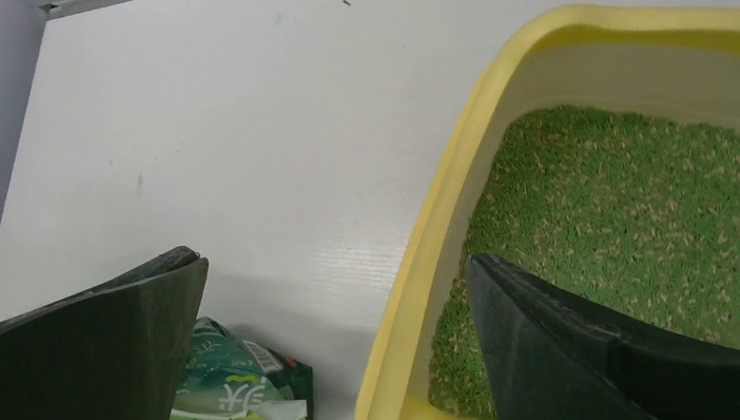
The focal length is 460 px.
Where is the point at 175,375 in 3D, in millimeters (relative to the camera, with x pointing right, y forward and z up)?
(-54, 124, -46)

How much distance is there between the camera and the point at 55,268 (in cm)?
56.7

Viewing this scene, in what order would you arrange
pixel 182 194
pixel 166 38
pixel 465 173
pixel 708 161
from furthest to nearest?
pixel 166 38 > pixel 182 194 > pixel 708 161 > pixel 465 173

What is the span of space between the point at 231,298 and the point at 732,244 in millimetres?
427

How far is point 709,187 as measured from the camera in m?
0.346

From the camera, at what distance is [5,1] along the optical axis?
0.671 meters

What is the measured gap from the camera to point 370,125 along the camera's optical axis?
45.2cm

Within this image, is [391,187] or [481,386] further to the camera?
[391,187]

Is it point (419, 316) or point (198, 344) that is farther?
point (198, 344)

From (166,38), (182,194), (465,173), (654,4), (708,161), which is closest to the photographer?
(465,173)

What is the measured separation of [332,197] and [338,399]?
187 millimetres

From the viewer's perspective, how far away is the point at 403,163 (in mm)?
433

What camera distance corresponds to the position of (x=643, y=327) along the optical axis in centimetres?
8.8

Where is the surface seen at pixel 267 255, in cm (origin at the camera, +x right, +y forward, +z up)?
(-10.6, 46.3, -4.7)

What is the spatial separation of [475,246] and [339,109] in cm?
19.6

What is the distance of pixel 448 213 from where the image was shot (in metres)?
0.264

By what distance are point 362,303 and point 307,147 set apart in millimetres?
170

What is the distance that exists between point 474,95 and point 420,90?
163 mm

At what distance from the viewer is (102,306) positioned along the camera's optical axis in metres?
0.088

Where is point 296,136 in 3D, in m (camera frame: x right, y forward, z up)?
(-0.078, 0.479, 0.078)

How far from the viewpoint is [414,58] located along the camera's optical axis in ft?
1.475

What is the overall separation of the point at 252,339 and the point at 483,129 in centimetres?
31.2

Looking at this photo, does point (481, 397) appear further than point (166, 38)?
No
